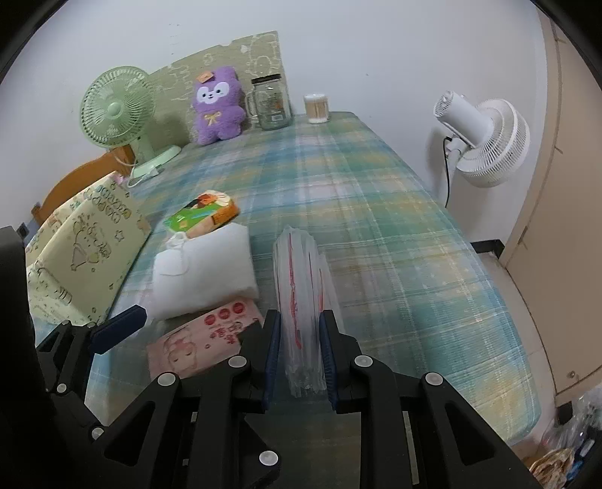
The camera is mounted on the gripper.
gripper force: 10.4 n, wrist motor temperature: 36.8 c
Query: Tell me the distance from the camera to the point @ <395, 210>. Tell me briefly.
Result: Around 20.8 cm.
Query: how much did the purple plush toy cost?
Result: the photo doesn't show a price, so i can't tell.
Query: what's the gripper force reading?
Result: 10.4 n
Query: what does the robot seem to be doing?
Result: it seems to be using its gripper to pick up or put down a clear plastic bundle with red stripes.
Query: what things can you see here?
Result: two fans, a purple plush toy, a glass jar, a small white tub, some soft packs, a cream box, a bundle of clear straws, a plaid-covered table
